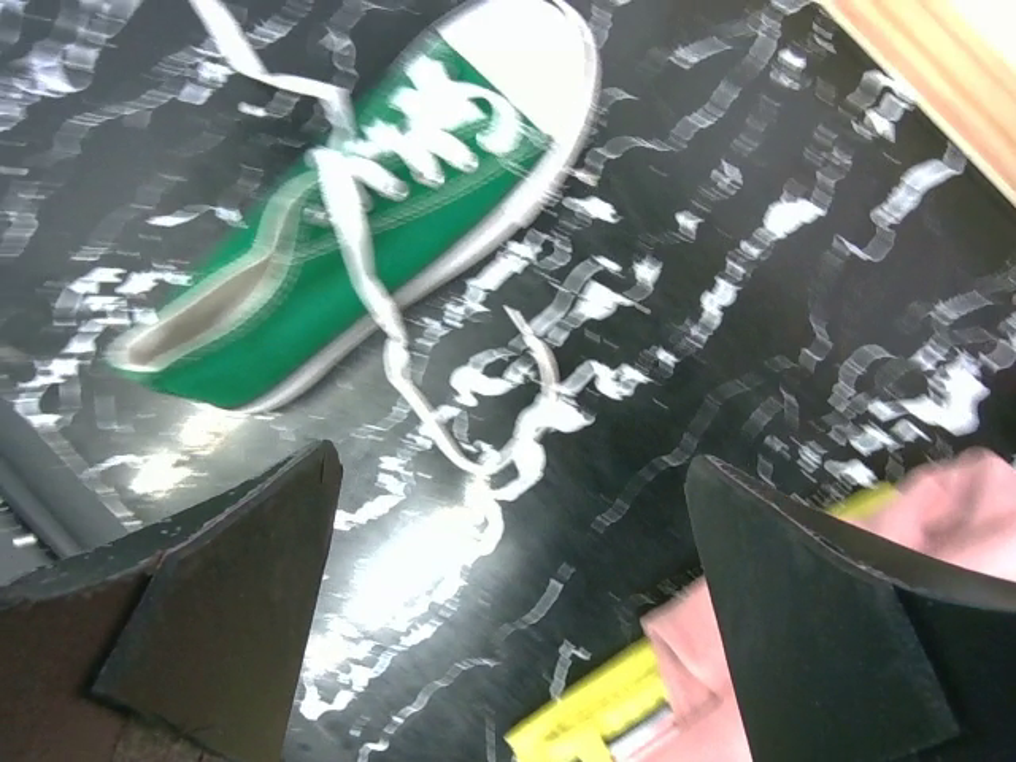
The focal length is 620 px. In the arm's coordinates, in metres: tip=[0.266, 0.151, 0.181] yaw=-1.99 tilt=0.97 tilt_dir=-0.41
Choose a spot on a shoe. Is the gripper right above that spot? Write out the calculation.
Shoe: at (375, 197)
Going straight down, the gripper lands at: (516, 457)
Error right in the picture ≈ -0.061 m
Error up in the picture ≈ 0.114 m
Picture right, in the arm's axes = (cos(yaw), sin(yaw)) = (cos(-1.99), sin(-1.99)) = (-0.407, -0.913)
Picture up, in the arm's axes = (-sin(yaw), cos(yaw)) = (0.913, -0.407)
Move = error right · picture right + error up · picture up = -0.061 · (-0.407, -0.913) + 0.114 · (0.913, -0.407) = (0.129, 0.009) m
New position = tip + move = (0.266, 0.151) + (0.129, 0.009) = (0.395, 0.160) m
Distance to move = √(0.129² + 0.009²) = 0.129 m
Lined up (within 0.02 m)? 0.129 ≥ 0.02, so no
